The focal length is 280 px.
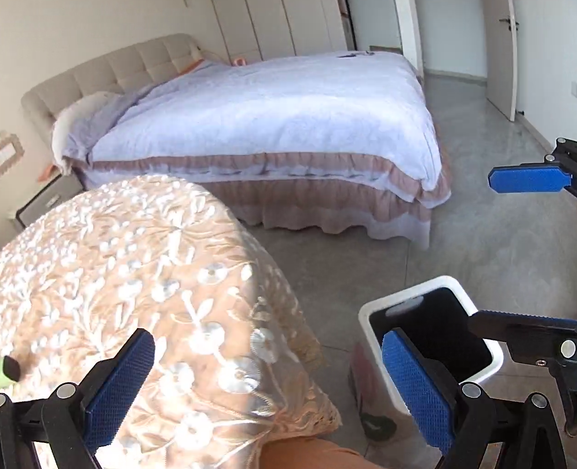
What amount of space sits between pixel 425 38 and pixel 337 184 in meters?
3.65

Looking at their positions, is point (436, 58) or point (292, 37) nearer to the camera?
point (292, 37)

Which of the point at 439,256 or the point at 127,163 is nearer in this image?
the point at 439,256

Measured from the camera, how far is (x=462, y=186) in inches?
44.13

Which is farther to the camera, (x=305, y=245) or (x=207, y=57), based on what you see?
(x=207, y=57)

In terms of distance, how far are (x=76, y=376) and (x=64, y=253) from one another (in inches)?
8.80

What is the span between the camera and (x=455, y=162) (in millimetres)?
1295

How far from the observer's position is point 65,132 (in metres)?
1.15

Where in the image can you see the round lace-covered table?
(137,298)

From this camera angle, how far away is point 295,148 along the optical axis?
31.61 inches

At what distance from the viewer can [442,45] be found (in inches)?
108.81

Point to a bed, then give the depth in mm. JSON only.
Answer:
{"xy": [279, 119], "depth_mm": 782}

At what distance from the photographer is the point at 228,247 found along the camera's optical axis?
23.7 centimetres

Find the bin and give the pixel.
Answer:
(430, 339)

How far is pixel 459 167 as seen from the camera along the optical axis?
1.25 m

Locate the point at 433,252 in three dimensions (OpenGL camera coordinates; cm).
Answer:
(49.6, -5.3, -87.5)

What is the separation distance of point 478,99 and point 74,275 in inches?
132.71

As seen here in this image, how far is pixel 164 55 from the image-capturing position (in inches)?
80.43

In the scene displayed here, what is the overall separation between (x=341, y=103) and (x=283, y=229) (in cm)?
54.5

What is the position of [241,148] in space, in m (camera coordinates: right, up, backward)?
(-0.149, 0.279, -0.876)
